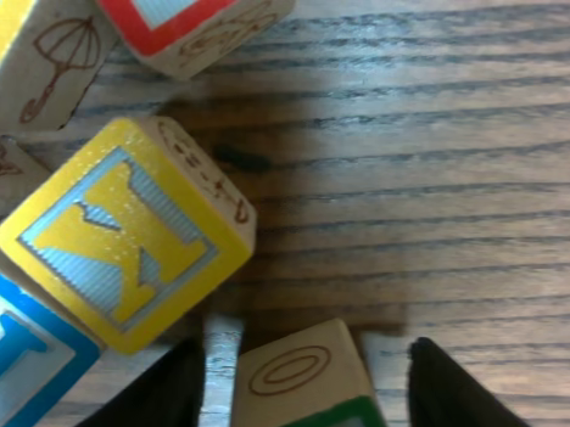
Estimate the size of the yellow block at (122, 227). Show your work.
True size ≈ 3.0 cm
Edges: (65, 164), (192, 305)
Size in pixels = √((192 - 65)² + (305 - 164)²) = 190 px
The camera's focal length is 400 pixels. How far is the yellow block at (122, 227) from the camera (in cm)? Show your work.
Distance = focal length · true size / size in pixels = 400 · 3.0 / 190 = 6.3 cm
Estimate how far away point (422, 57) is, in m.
0.092
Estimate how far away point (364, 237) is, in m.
0.101
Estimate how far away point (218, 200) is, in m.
0.070
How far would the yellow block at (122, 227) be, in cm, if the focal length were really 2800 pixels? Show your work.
Distance = focal length · true size / size in pixels = 2800 · 3.0 / 190 = 44.2 cm
